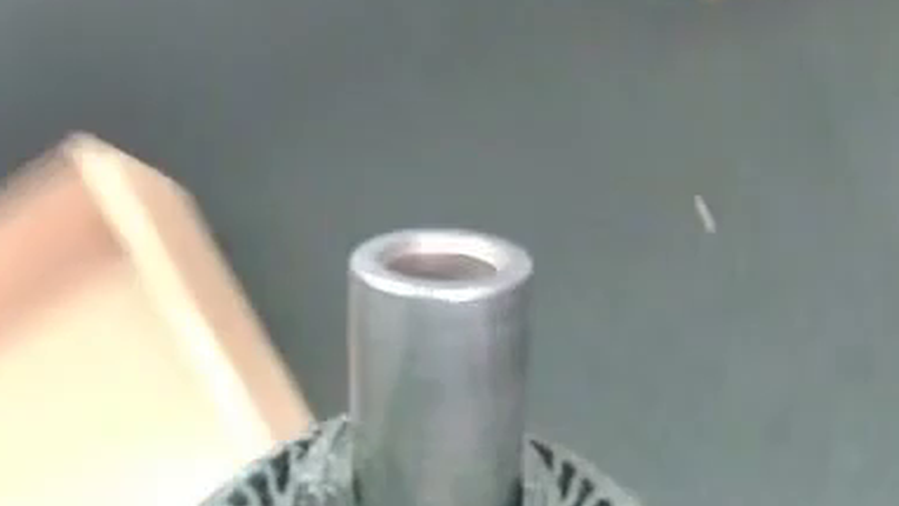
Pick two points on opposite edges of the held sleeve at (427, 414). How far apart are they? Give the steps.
Actual span ≈ 2.0 cm
Endpoints: (349, 414), (523, 414)
Apparent span = 523 - 349 = 174 px
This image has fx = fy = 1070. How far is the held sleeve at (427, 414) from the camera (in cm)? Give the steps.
Depth = focal length * actual span / apparent span = 1070 * 2.0 / 174 = 12.3 cm
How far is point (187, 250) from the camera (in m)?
0.271
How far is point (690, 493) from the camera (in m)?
0.250
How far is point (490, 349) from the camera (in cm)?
11.4
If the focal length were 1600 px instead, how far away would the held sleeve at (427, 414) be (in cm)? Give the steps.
Depth = focal length * actual span / apparent span = 1600 * 2.0 / 174 = 18.4 cm
